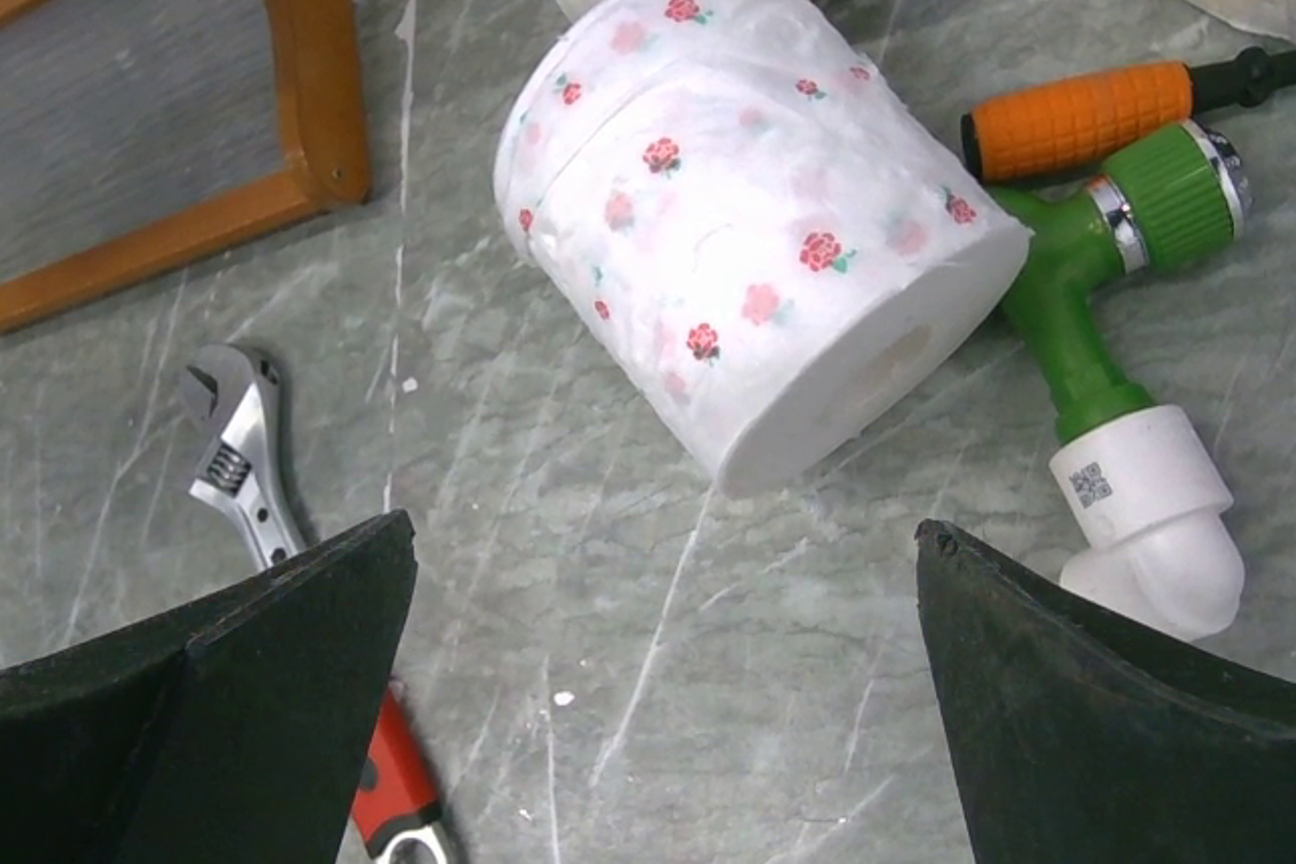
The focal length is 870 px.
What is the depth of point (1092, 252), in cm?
25.2
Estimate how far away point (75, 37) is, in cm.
43.8
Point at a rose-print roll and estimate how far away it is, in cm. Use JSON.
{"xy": [778, 250], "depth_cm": 20.4}
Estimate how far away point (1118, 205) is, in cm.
24.6
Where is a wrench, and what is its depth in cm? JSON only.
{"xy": [228, 384], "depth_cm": 37.9}
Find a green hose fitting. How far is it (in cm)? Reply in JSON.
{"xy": [1156, 213], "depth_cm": 24.0}
